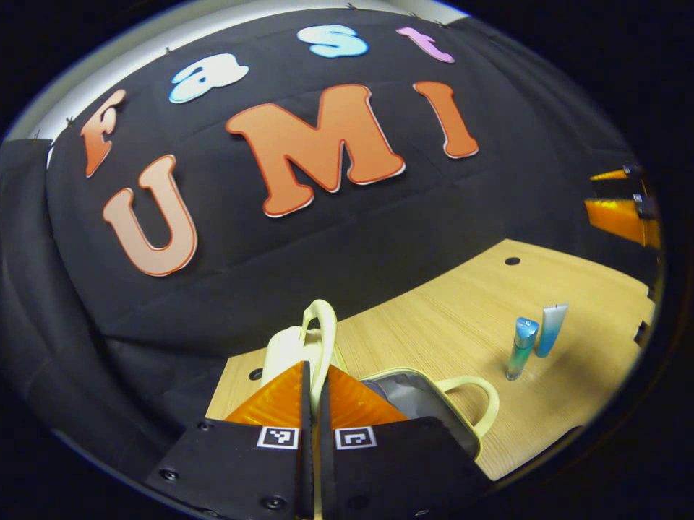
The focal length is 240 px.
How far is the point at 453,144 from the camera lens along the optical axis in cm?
42.0

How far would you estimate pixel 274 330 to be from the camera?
17.91 inches

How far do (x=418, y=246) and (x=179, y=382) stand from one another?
29.02 inches

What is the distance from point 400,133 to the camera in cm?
38.0

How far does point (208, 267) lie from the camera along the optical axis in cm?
37.1

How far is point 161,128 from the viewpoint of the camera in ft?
0.830

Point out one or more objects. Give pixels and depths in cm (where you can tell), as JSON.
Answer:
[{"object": "counter", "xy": [473, 310], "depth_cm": 37.3}, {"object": "suitcase", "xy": [422, 404]}]

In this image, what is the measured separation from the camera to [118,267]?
1.008ft

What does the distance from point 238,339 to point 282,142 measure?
0.459 m

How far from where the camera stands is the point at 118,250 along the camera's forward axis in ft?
0.978

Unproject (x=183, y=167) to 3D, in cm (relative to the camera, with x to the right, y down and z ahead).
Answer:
(-27.4, -18.8, 29.7)

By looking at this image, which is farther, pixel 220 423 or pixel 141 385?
pixel 141 385

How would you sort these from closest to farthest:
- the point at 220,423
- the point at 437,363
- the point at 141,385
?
the point at 220,423, the point at 437,363, the point at 141,385

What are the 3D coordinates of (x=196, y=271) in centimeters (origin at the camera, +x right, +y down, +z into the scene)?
(-27.8, 2.3, 36.6)

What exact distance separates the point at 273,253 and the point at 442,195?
1.221 ft

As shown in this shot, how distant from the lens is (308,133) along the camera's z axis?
1.107ft

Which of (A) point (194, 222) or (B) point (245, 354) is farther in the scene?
(B) point (245, 354)

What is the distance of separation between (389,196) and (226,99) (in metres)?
0.369
